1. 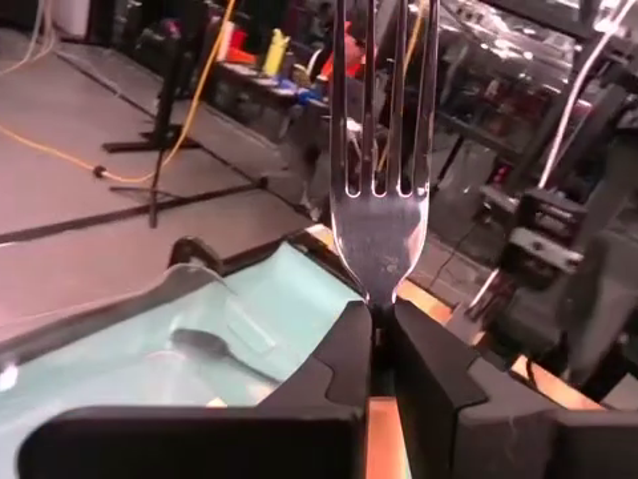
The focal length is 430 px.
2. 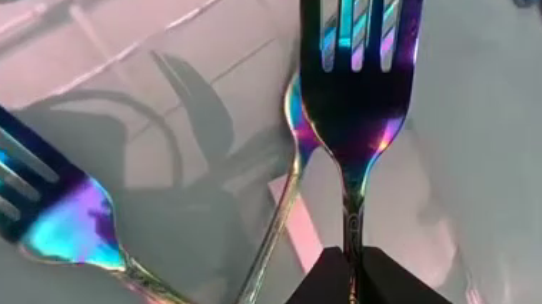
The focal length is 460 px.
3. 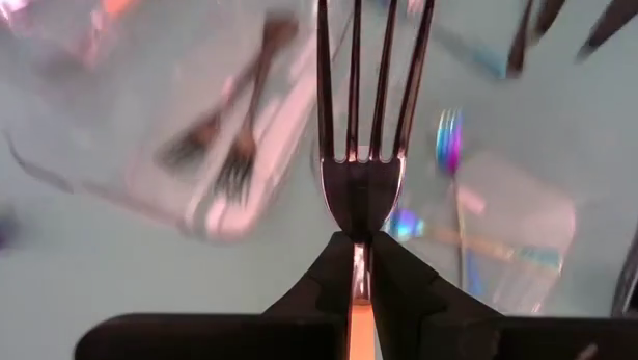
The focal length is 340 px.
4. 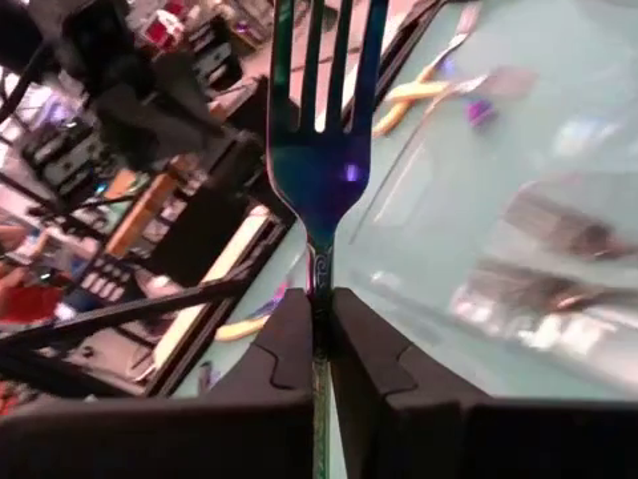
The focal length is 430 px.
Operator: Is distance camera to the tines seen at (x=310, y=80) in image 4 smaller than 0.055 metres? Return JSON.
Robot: {"result": false}
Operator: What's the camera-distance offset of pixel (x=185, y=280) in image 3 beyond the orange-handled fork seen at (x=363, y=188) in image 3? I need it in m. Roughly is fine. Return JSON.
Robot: {"result_m": 0.2}
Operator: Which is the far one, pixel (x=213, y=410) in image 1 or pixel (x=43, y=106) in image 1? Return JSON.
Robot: {"result": "pixel (x=43, y=106) in image 1"}
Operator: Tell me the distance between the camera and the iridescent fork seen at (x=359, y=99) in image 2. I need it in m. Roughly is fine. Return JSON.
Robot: {"result_m": 0.1}
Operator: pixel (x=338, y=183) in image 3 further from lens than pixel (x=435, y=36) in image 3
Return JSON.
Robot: {"result": false}
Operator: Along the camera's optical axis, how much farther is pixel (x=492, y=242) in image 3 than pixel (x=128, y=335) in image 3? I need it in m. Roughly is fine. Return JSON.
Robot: {"result_m": 0.3}
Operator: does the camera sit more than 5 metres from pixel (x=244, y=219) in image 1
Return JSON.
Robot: {"result": false}
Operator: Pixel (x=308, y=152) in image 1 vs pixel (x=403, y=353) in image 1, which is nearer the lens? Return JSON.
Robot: {"result": "pixel (x=403, y=353) in image 1"}
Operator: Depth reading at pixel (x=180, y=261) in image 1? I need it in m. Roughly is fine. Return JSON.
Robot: {"result_m": 0.6}
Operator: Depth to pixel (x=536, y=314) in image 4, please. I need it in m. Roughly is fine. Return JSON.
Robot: {"result_m": 0.3}
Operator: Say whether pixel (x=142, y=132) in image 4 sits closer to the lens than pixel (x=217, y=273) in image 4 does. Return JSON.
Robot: {"result": true}
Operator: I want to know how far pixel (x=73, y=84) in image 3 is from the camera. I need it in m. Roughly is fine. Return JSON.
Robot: {"result_m": 0.3}
